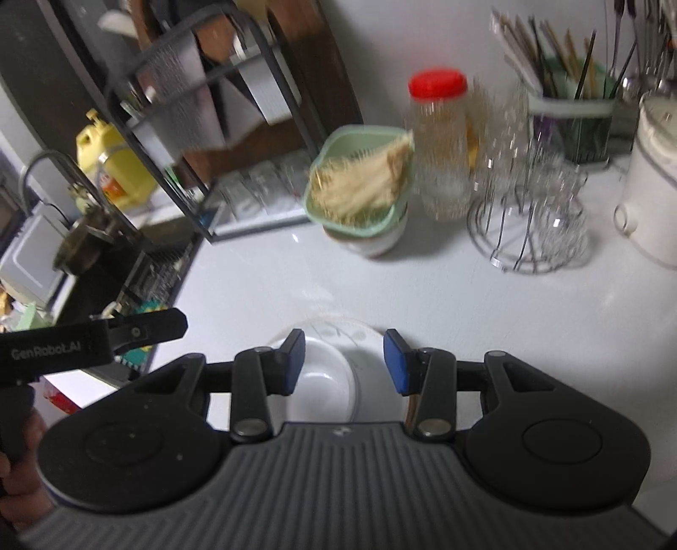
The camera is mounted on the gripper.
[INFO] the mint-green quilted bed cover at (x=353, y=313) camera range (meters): Not in frame
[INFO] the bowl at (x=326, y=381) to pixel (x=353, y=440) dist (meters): 0.277
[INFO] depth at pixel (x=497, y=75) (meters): 0.391
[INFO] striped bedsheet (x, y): Can't see any striped bedsheet
